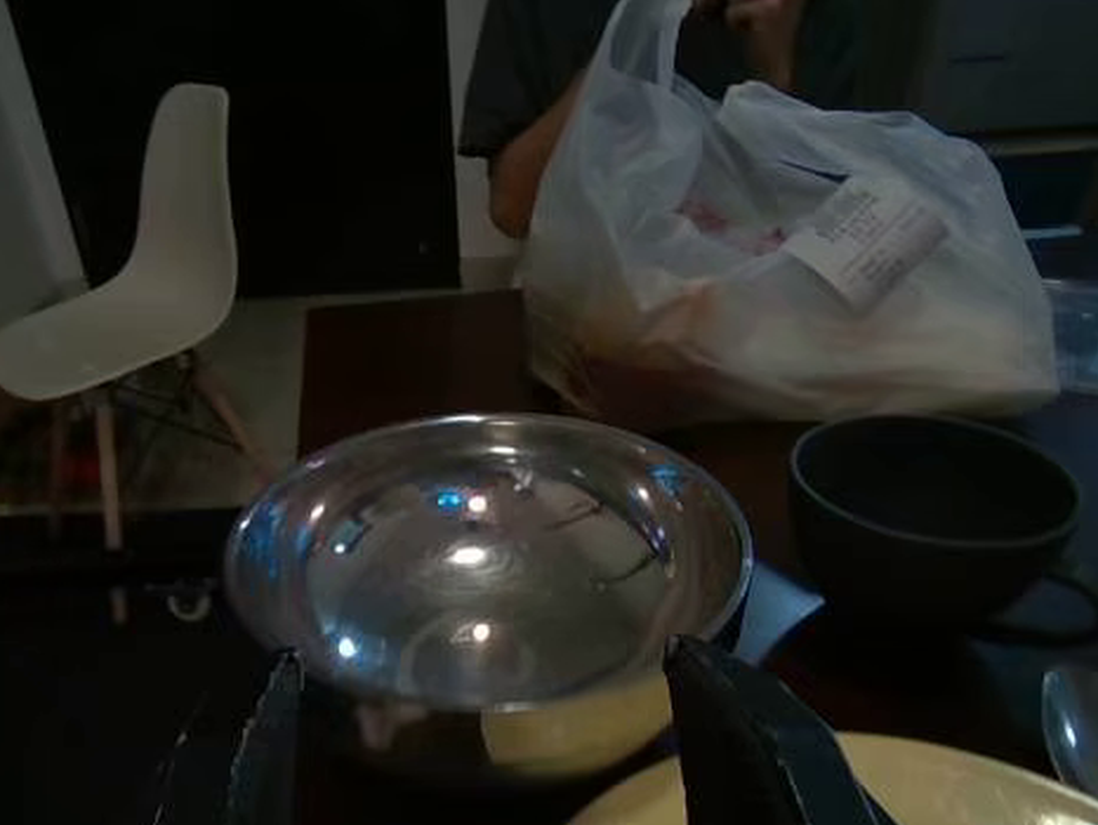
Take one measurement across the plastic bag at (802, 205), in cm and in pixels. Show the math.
Real size ≈ 23.5 cm
Edges: (536, 212), (1005, 200)
Size in pixels = √((1005 − 536)² + (212 − 200)²) = 469 px
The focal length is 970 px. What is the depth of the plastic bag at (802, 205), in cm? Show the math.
Distance = focal length × real size / size in pixels = 970 × 23.5 / 469 = 48.6 cm
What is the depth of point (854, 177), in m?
0.481
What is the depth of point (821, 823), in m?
0.073
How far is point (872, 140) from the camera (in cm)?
51.1
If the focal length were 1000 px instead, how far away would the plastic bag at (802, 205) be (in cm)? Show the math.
Distance = focal length × real size / size in pixels = 1000 × 23.5 / 469 = 50.1 cm
